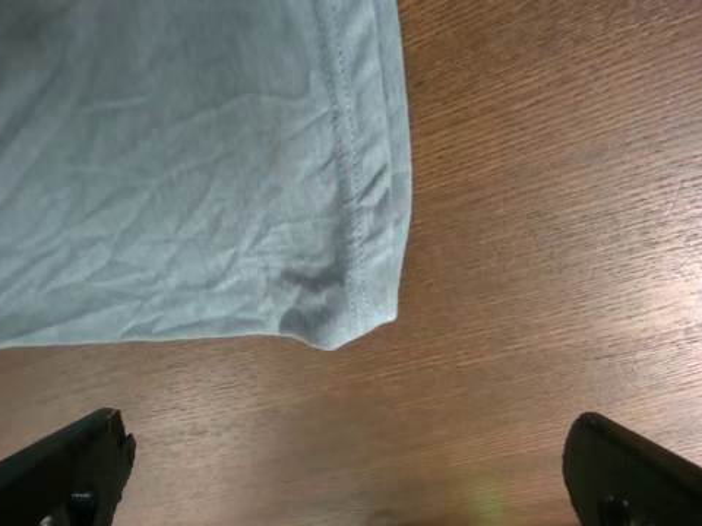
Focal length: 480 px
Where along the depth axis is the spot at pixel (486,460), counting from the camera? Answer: 24.7 centimeters
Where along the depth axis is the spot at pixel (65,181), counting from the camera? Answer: 22.2 centimeters
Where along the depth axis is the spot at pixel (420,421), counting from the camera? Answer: 24.4 centimeters
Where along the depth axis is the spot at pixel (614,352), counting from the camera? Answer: 21.1 centimeters
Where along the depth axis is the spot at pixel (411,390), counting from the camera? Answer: 23.7 centimeters
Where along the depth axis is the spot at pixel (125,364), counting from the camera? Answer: 26.1 centimeters
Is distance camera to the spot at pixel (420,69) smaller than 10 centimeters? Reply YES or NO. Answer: NO
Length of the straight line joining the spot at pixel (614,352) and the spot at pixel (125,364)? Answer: 24.9 centimeters
